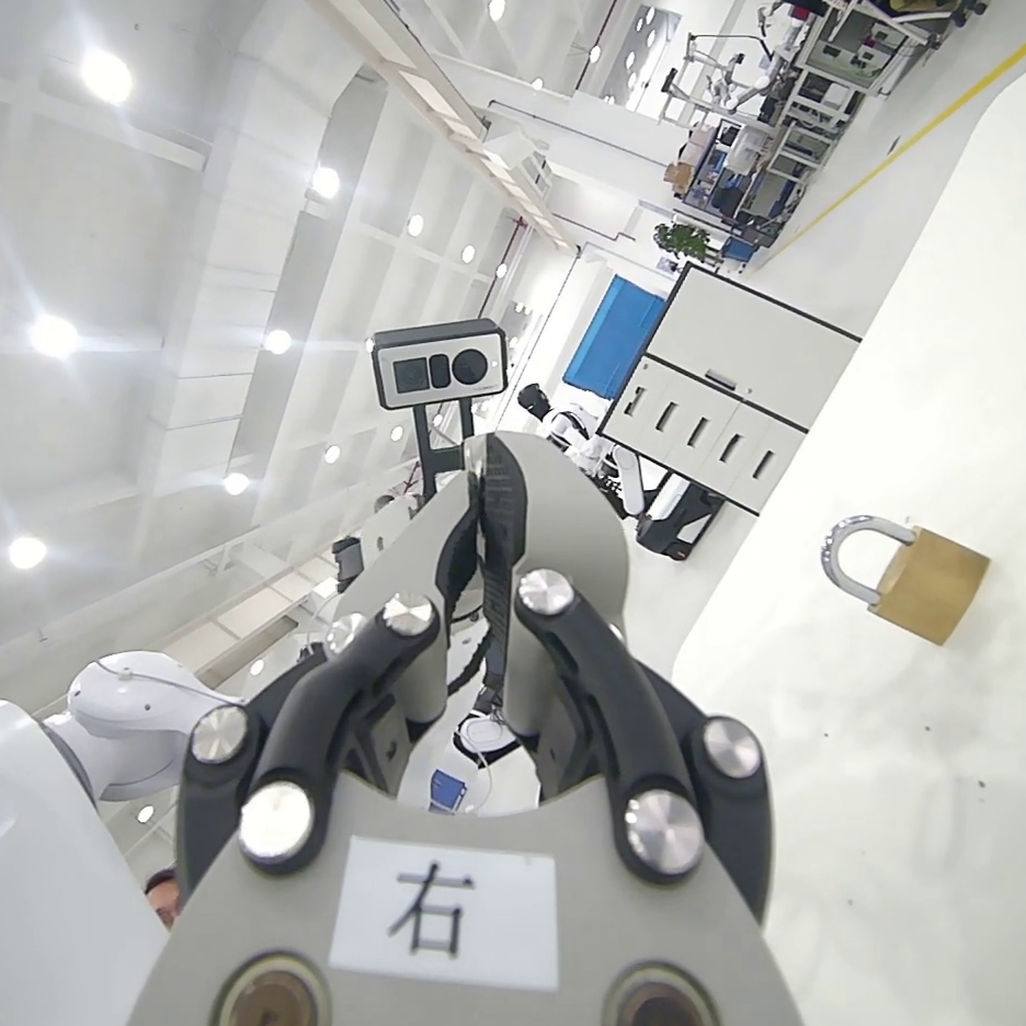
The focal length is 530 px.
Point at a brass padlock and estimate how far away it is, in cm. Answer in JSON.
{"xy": [932, 578], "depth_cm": 23.2}
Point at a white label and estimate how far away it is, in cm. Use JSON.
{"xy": [421, 911], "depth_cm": 6.0}
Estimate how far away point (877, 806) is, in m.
0.22
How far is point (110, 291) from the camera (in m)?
3.75
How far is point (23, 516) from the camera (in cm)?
398.1
